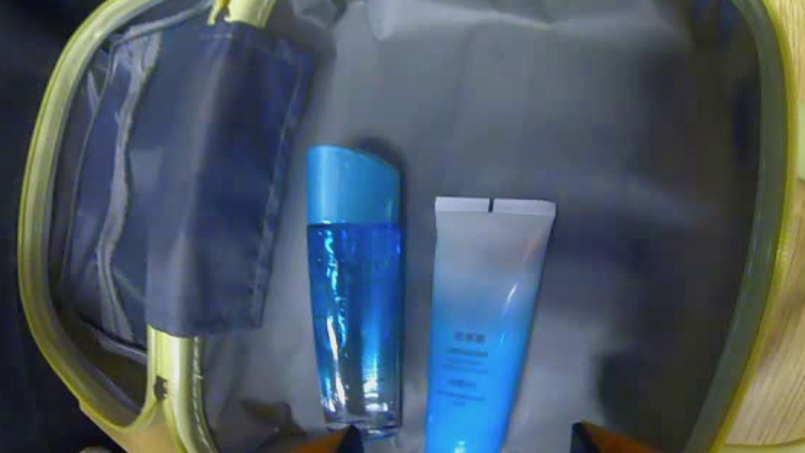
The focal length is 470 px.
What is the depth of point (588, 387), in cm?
17.5
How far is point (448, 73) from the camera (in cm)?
20.1
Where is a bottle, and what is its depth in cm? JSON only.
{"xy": [353, 181], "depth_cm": 18.7}
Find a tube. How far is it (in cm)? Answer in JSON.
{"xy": [488, 229], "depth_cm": 18.6}
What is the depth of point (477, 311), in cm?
18.3
